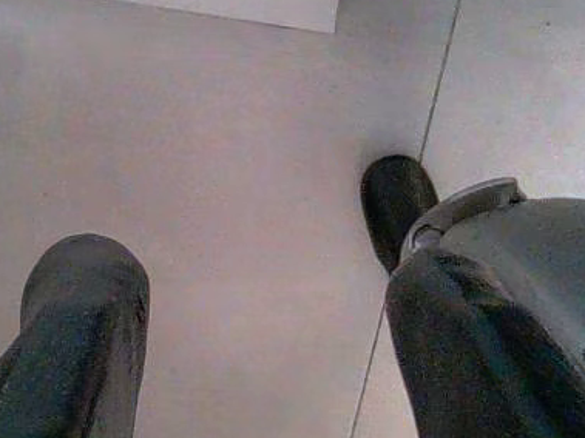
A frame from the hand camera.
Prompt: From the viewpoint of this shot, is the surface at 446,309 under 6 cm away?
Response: Nope

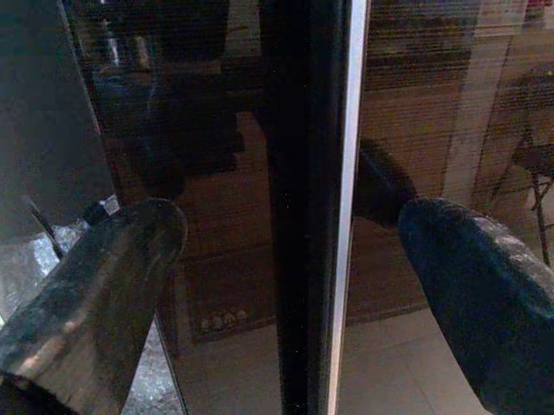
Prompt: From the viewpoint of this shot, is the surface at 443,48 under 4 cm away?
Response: Nope

